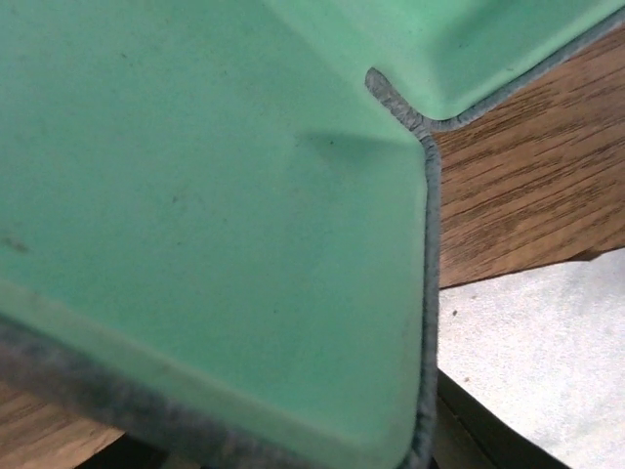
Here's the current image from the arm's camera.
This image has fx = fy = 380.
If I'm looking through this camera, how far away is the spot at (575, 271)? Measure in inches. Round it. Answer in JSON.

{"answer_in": 4}

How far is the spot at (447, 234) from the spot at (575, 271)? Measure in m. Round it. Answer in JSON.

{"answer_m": 0.05}

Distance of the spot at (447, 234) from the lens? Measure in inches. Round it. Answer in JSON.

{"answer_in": 4}

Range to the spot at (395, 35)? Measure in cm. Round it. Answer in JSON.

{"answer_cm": 8}

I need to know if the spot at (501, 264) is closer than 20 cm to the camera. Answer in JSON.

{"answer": true}

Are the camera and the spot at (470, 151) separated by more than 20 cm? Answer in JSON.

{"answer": false}

